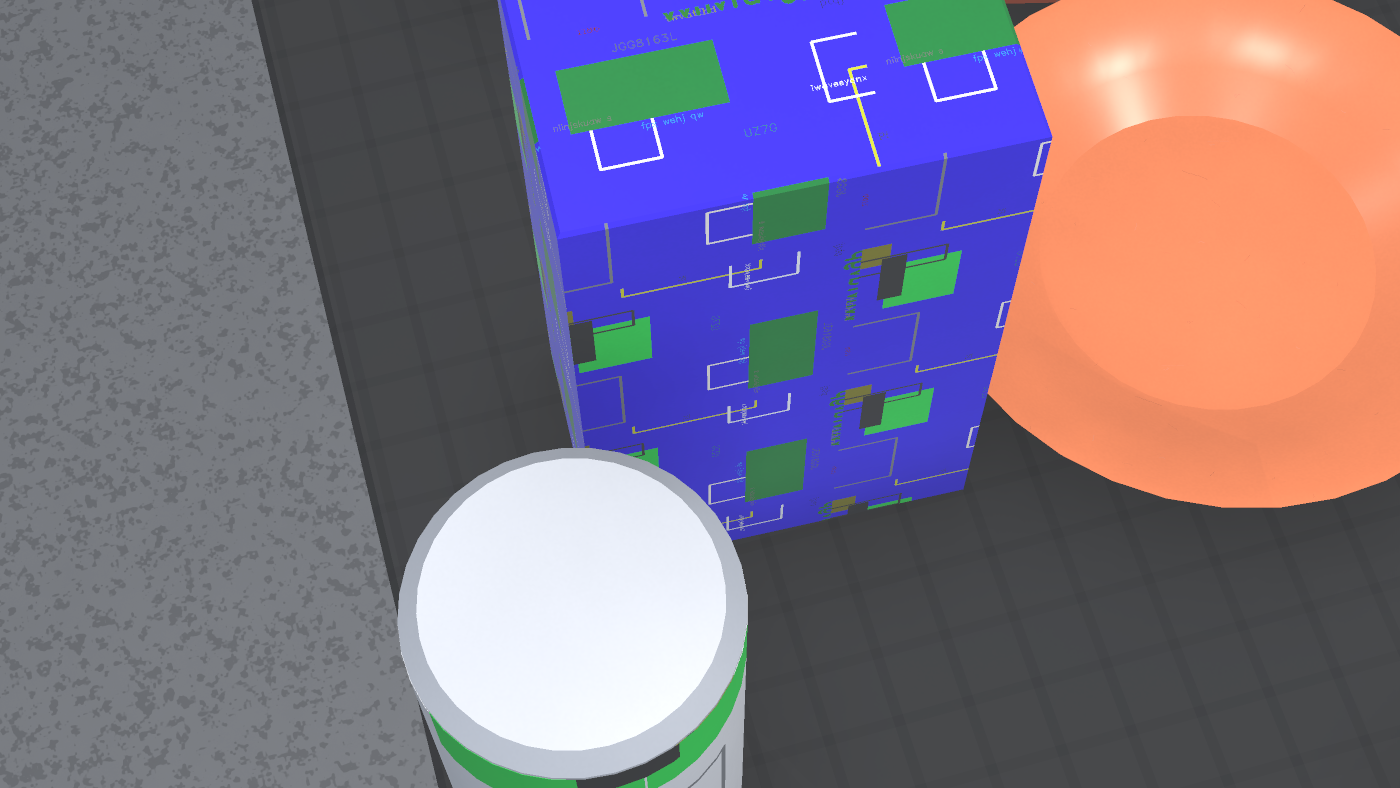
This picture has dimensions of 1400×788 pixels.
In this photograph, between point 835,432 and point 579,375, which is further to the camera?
point 835,432

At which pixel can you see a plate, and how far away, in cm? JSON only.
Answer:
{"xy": [1213, 249], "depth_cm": 58.6}

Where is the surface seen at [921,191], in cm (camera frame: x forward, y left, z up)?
(41.8, -4.1, 3.8)

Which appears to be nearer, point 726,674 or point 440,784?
point 726,674

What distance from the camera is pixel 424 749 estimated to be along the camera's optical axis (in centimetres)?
117.0

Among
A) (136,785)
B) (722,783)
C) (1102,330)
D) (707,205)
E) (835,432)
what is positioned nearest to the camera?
(707,205)

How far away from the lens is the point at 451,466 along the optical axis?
56.5 cm

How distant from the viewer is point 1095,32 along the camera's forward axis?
1.966 ft

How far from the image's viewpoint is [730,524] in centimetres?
54.6

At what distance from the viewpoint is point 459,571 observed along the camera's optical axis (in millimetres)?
423

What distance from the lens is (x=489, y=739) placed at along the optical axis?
41.1 centimetres

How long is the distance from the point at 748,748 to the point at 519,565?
13.0 centimetres

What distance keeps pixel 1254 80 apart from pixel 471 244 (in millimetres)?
213

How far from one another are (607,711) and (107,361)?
36.06 inches

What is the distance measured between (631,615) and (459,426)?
16.2cm

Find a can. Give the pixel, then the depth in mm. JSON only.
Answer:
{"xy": [578, 628], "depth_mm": 418}

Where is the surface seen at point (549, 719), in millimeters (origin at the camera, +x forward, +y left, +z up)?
(411, 27, -59)

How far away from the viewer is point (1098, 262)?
584 millimetres

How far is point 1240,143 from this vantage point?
0.60m
